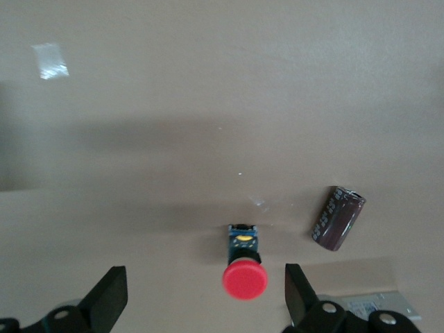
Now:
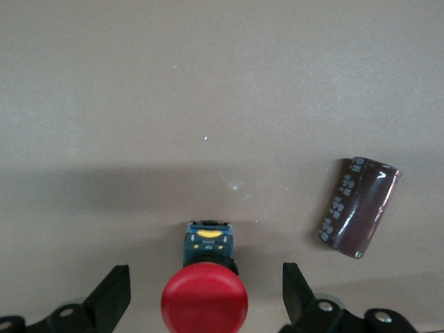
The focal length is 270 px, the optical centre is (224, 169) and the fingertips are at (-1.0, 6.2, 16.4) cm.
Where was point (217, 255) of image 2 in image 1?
[249, 251]
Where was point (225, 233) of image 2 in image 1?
[253, 236]
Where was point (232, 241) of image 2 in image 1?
[257, 241]
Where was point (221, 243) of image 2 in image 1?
[251, 244]
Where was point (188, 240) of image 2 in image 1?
[231, 241]
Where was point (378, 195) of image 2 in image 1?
[348, 216]
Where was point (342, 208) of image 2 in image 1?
[326, 220]
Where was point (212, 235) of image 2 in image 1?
[246, 239]
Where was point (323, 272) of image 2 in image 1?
[313, 257]
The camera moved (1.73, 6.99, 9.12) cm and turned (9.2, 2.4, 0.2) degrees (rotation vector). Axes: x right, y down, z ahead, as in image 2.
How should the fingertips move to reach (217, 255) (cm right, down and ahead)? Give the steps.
Match in image 1: (249, 251)
Lens distortion: small
Without the rotation = (249, 251) rotated by (-9.2, -2.4, -0.2) degrees = (239, 301)
Disparity in y = 301 - 255 = 46 px
Pixels from centre = 301 - 169 = 132 px
Depth = (focal length * move down - pixels from centre * move ahead) / disparity = (270 * 6.99 - 132 * 9.12) / 46 = (1887.3 - 1203.84) / 46 = 683.46 / 46 = 14.9 cm
Right of the camera = (x - centre x) * depth / focal length = (217 - 224) * 14.9 / 270 = -0.4 cm
Down from the camera = (y - centre y) * depth / focal length = (255 - 169) * 14.9 / 270 = 4.7 cm
From the fingertips = (right, down, depth) - fingertips = (-0.4, 4.7, 14.9) - (-1.0, 6.2, 16.4) = (0.6, -1.5, -1.5) cm
If I closed now, would that point be between the fingertips? maybe
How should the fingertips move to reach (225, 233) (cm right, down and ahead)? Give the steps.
Match in image 1: (253, 236)
Lens distortion: small
Without the rotation = (253, 236) rotated by (-9.2, -2.4, -0.2) degrees = (243, 284)
Disparity in y = 284 - 233 = 51 px
Pixels from centre = 284 - 169 = 115 px
Depth = (focal length * move down - pixels from centre * move ahead) / disparity = (270 * 6.99 - 115 * 9.12) / 51 = (1887.3 - 1048.8) / 51 = 838.5 / 51 = 16.4 cm
Right of the camera = (x - centre x) * depth / focal length = (225 - 224) * 16.4 / 270 = 0.1 cm
Down from the camera = (y - centre y) * depth / focal length = (233 - 169) * 16.4 / 270 = 3.9 cm
From the fingertips = (right, down, depth) - fingertips = (0.1, 3.9, 16.4) - (-1.0, 6.2, 16.4) = (1.1, -2.3, 0.0) cm
If I closed now, would that point be between the fingertips? no
